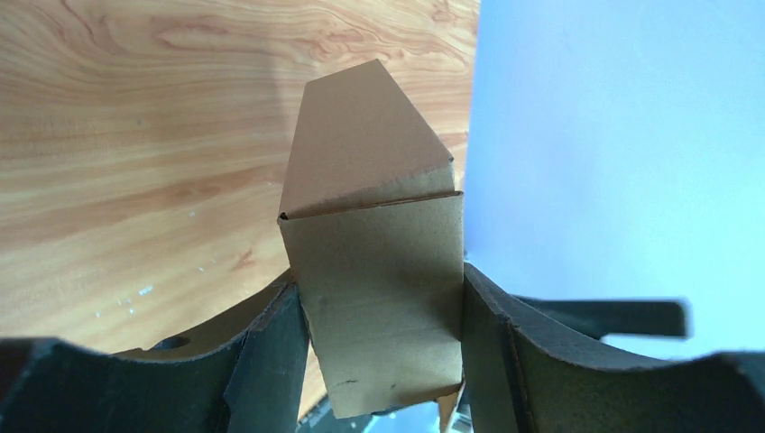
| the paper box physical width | 1.9 in |
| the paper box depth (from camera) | 4.1 in |
